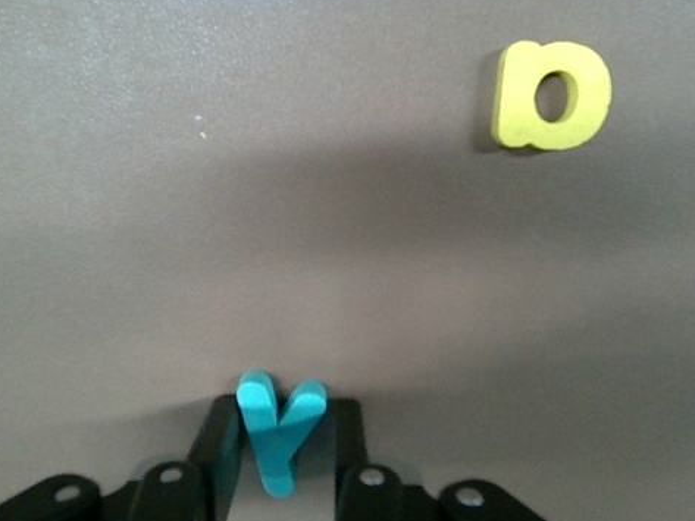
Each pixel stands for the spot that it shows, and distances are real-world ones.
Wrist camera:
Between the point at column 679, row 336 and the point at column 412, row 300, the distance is 7.1 centimetres.
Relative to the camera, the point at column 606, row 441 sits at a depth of 16.2 centimetres.
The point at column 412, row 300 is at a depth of 15.1 centimetres.
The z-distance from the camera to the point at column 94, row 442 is 16.1 centimetres.
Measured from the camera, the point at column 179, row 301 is 15.1 centimetres away.
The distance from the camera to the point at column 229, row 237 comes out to 14.6 centimetres.
